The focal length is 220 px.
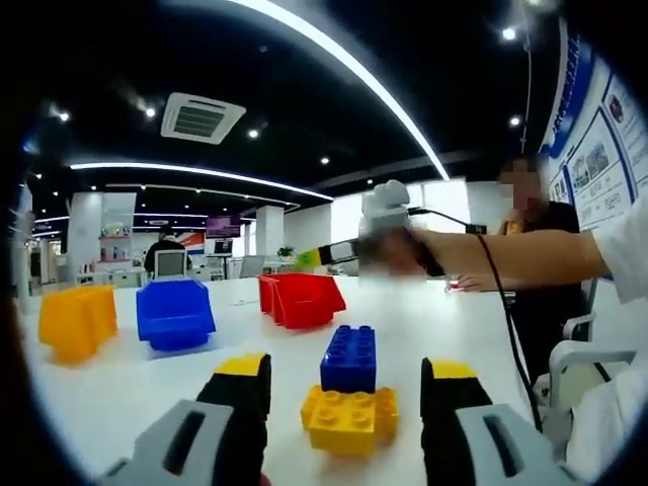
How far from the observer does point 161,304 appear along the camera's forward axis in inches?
11.27

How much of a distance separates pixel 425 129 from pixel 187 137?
3392 mm

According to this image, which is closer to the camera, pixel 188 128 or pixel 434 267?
pixel 434 267

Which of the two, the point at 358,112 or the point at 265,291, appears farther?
the point at 358,112

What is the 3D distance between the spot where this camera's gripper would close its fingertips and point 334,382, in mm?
30

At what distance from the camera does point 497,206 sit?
11.061 feet

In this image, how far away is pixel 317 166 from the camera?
4153 mm

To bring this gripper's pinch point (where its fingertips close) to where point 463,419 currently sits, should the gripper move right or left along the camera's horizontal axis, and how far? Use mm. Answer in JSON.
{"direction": "right", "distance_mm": 42}

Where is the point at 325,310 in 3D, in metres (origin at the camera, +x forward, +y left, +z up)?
(0.352, 0.021, -0.084)

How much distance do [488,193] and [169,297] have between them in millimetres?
4916

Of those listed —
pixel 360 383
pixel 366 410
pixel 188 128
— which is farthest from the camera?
pixel 188 128

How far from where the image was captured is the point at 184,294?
0.328 m

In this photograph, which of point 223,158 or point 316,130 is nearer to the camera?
point 316,130

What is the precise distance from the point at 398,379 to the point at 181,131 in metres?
3.018

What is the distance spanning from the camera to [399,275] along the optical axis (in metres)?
0.318

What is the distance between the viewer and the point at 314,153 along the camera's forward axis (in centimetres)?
357.4

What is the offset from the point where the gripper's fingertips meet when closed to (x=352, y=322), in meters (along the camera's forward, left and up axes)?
(0.245, -0.028, -0.060)

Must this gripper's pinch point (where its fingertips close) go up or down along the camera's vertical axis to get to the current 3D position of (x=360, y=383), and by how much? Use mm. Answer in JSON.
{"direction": "down", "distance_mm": 29}

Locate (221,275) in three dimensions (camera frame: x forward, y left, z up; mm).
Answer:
(3393, 2083, -279)

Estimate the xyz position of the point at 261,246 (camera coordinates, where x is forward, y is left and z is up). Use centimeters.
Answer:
(558.1, 209.4, 37.2)

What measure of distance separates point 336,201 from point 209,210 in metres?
3.773

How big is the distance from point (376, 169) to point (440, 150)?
4.819 feet

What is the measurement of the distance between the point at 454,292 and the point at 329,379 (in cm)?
58.8

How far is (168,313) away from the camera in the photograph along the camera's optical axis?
0.293 meters

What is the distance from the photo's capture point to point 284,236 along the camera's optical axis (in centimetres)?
597.0

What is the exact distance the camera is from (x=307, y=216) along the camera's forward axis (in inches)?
227.33

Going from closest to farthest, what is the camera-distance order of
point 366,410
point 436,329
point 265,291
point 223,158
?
point 366,410
point 436,329
point 265,291
point 223,158
